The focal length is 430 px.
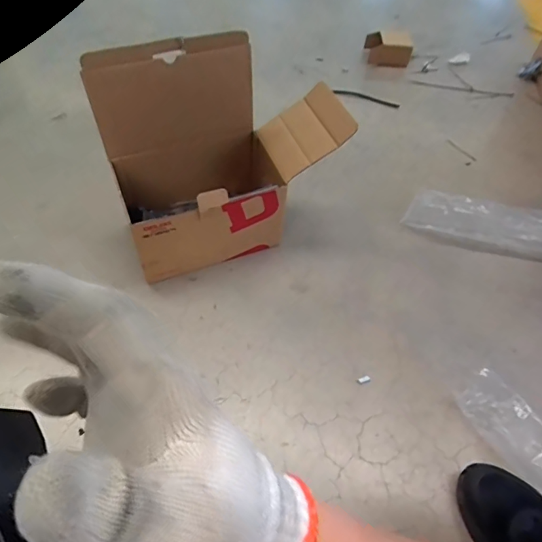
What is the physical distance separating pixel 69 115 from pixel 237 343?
78.2 cm

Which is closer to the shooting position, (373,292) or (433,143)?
(373,292)

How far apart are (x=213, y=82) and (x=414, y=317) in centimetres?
54.9

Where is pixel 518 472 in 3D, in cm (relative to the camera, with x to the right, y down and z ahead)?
(37.3, 30.3, 65.4)

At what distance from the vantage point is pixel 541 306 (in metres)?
0.88

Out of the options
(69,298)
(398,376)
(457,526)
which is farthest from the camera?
(398,376)

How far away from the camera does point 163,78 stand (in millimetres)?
710

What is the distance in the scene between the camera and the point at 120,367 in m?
0.17

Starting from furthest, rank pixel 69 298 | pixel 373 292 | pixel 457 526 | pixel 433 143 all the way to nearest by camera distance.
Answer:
pixel 433 143 → pixel 373 292 → pixel 457 526 → pixel 69 298

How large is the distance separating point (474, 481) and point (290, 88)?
1.18m

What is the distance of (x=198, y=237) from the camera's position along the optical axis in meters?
0.77

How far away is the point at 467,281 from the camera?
88.0 cm

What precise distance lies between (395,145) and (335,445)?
78.0cm

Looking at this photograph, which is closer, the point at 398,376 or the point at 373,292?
the point at 398,376

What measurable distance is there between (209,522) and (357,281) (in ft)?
2.32

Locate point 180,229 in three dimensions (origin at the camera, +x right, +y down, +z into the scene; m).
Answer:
(-0.151, -0.070, 0.731)

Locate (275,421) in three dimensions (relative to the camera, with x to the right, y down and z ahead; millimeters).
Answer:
(8, 231, 669)

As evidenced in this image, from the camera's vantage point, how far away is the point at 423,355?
767 millimetres

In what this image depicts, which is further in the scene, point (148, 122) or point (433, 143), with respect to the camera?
point (433, 143)

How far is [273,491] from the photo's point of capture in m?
0.19

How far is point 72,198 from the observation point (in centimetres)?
91.4

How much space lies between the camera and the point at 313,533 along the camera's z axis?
0.20 m

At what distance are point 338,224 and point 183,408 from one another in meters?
0.83
